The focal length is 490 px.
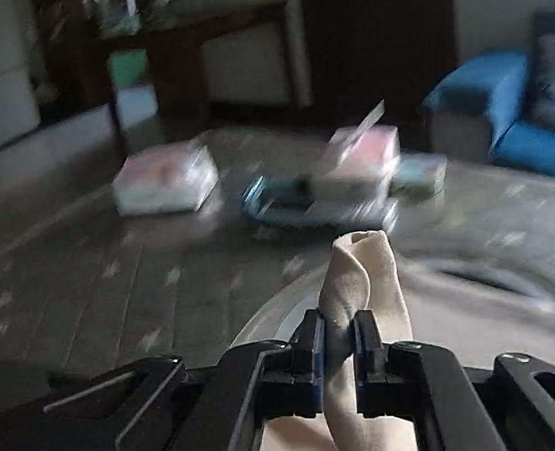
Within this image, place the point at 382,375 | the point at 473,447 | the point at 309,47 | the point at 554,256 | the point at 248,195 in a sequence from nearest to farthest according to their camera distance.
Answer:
the point at 473,447
the point at 382,375
the point at 554,256
the point at 248,195
the point at 309,47

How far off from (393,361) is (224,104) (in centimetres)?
308.8

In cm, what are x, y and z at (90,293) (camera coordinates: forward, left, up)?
(51.2, 20.8, -7.6)

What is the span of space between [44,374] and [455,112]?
134.7 cm

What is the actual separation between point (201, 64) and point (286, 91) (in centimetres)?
51.8

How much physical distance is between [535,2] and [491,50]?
0.335 meters

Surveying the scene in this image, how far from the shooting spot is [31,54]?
4.123 meters

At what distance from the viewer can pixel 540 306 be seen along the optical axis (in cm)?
37.7

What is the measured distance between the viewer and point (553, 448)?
0.190 feet

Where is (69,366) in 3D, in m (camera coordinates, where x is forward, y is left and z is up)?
(0.416, 0.196, -0.131)

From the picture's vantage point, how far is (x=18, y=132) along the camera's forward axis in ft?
12.693

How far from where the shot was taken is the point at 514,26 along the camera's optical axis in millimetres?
1820

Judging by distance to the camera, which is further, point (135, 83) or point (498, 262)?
point (135, 83)

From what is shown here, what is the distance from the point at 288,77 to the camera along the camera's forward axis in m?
2.703

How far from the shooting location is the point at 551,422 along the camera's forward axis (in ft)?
0.201

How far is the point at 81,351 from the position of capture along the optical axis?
1.419 feet

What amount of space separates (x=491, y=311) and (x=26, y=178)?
323.1 cm

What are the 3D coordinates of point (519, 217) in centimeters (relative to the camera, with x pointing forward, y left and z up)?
(50.4, -27.1, 0.7)

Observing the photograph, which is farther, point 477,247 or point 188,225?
point 188,225

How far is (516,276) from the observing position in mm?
424

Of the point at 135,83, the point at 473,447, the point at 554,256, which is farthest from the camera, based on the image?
the point at 135,83

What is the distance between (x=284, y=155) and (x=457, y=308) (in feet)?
1.395

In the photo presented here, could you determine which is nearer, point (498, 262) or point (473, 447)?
point (473, 447)
